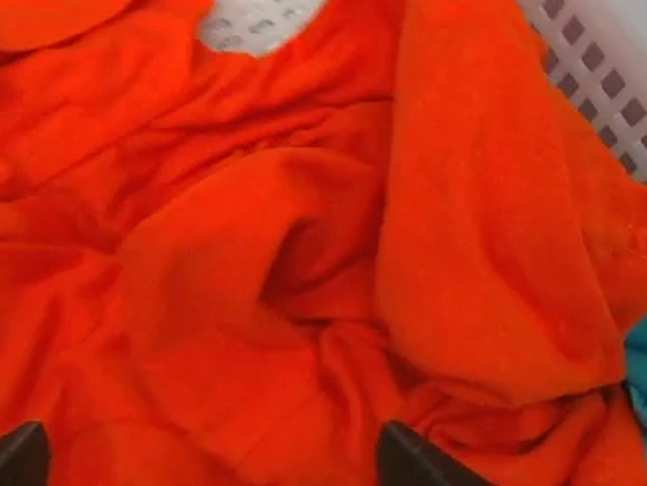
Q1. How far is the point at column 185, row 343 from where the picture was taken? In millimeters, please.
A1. 226 mm.

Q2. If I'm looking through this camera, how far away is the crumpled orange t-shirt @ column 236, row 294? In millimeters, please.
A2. 214 mm.

